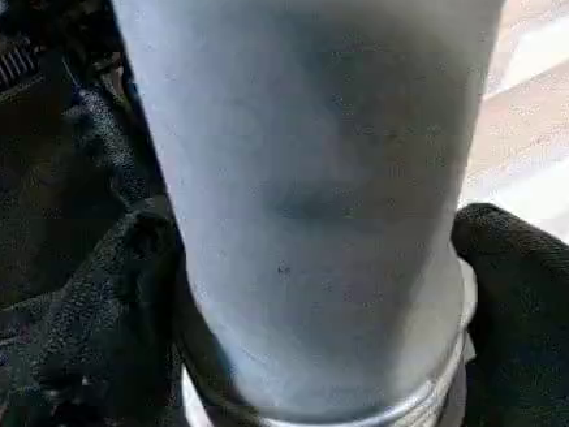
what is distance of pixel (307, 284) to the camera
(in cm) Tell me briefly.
6.4 centimeters or so.
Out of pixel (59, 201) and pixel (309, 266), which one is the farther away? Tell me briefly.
Pixel (59, 201) sits farther back.
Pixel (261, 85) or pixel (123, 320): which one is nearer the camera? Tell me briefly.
I'd say pixel (261, 85).
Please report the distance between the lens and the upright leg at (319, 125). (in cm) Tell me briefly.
It's roughly 5.0 centimeters from the lens.
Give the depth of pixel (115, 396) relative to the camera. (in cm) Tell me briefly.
Pixel (115, 396) sits about 6.9 centimeters away.
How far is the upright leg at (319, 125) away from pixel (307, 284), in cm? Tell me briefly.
approx 2.2 centimeters
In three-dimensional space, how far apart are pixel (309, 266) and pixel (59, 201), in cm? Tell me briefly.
Just about 14.3 centimeters.
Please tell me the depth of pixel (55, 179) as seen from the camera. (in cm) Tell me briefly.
Somewhere near 18.5 centimeters.
